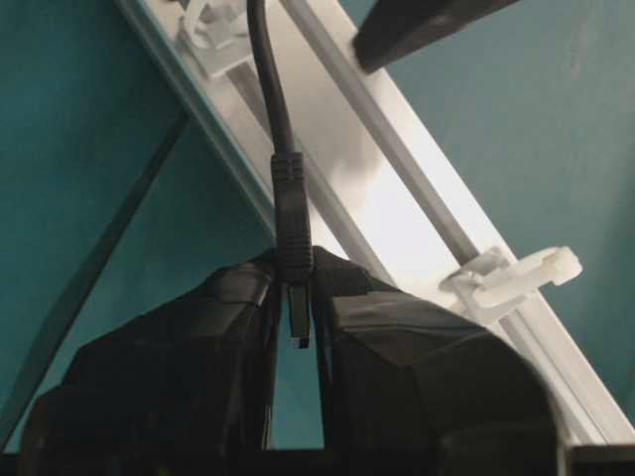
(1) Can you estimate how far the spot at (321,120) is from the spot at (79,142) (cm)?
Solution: Approximately 8.0 cm.
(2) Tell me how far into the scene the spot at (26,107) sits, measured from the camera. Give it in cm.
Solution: Approximately 21.1 cm.
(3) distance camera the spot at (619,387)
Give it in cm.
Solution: Approximately 22.1 cm.
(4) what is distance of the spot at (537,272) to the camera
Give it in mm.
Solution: Approximately 165 mm.
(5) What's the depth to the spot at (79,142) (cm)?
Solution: Approximately 21.1 cm.
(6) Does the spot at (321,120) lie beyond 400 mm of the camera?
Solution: No.
